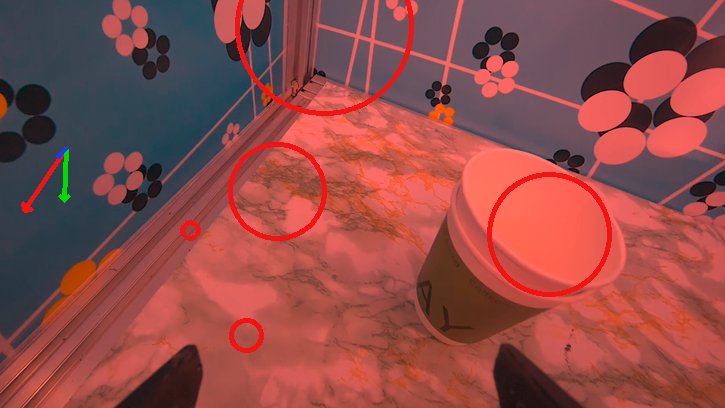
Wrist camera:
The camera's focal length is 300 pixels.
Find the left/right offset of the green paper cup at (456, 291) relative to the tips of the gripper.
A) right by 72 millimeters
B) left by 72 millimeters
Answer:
A) right by 72 millimeters
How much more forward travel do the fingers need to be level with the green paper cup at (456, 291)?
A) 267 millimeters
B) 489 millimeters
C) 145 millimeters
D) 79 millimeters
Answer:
D) 79 millimeters
